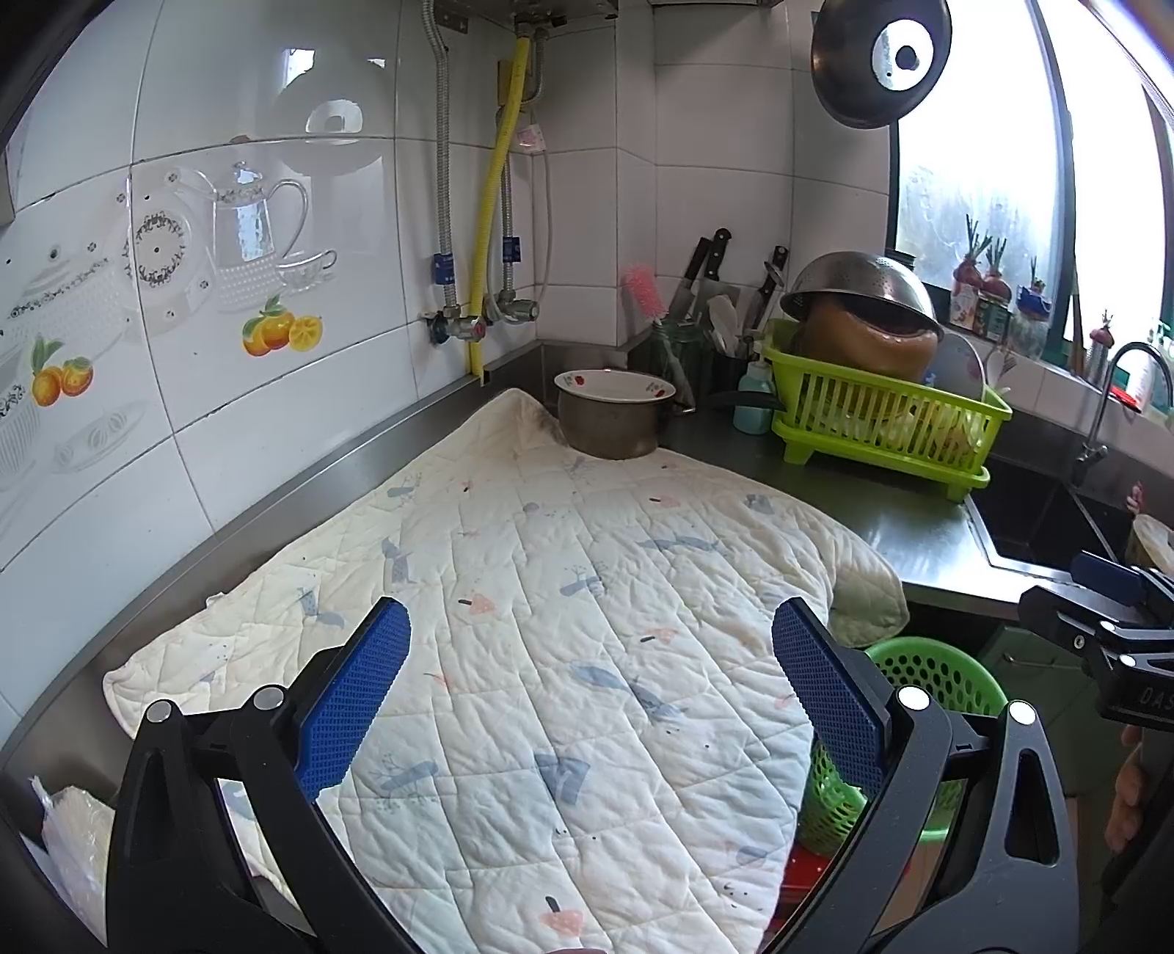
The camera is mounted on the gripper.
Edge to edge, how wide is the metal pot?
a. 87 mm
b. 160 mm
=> b. 160 mm
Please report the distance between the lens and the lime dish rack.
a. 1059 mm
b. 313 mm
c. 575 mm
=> c. 575 mm
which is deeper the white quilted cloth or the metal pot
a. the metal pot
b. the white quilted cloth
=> a. the metal pot
